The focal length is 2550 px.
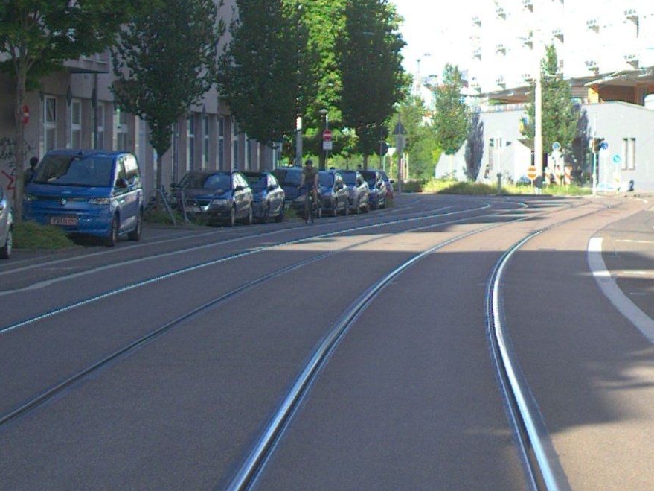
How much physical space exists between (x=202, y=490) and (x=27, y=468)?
4.05ft

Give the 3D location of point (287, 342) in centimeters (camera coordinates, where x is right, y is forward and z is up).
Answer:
(-34, 2161, -81)

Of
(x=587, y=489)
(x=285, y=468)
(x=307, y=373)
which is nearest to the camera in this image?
(x=587, y=489)

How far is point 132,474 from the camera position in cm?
1252

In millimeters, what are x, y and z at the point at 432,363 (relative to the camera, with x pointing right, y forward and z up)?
(816, 19682, -899)

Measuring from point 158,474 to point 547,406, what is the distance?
416cm

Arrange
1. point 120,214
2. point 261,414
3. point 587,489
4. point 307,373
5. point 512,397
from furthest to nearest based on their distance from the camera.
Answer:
point 120,214
point 307,373
point 512,397
point 261,414
point 587,489

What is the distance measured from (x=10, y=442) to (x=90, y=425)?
0.97m

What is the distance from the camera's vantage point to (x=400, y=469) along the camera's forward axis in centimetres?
1300

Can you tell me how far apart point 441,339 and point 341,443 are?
8177 mm

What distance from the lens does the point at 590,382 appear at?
59.2 feet

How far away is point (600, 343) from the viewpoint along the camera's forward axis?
22079 mm

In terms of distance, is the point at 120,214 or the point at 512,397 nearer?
the point at 512,397

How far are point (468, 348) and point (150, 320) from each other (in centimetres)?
477

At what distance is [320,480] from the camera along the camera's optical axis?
12.3 meters

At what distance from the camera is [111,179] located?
169 ft

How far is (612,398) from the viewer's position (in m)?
16.9

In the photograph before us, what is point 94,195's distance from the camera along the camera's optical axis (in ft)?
166

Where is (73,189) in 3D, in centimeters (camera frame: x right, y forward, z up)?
(-504, 5077, 110)

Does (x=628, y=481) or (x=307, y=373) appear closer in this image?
(x=628, y=481)

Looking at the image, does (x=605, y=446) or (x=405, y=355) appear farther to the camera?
(x=405, y=355)

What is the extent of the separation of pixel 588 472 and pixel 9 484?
114 inches

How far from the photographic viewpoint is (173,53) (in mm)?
63396
